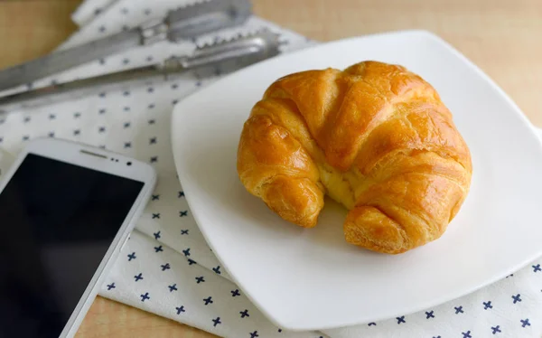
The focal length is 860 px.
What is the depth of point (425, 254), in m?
0.452
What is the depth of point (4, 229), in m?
0.475
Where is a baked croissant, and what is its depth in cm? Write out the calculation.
Pixel: (359, 154)
Edge pixels: (245, 123), (469, 184)
Apparent size = √((469 − 245)² + (184 − 123)²) = 232 px
True size ≈ 12.0 cm
Distance from the camera = focal length × true size ÷ apparent size = 860 × 12.0 ÷ 232 = 44.5 cm
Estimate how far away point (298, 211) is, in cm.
44.4
